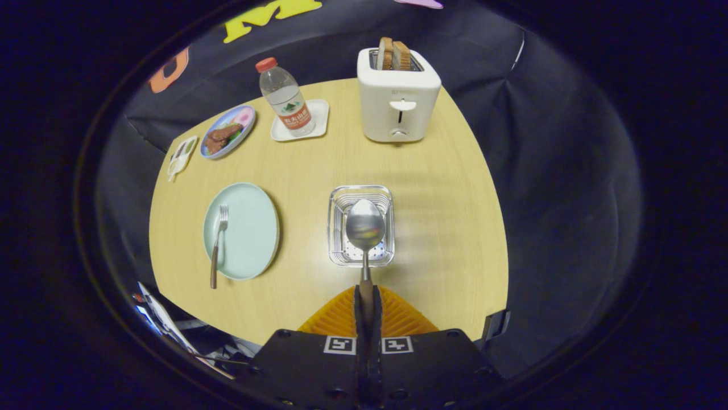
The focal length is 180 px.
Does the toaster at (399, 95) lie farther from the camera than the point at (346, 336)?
Yes.

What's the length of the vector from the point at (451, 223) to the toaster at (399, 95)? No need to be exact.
10 inches.

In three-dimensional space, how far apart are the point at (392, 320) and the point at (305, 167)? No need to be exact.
13 inches.

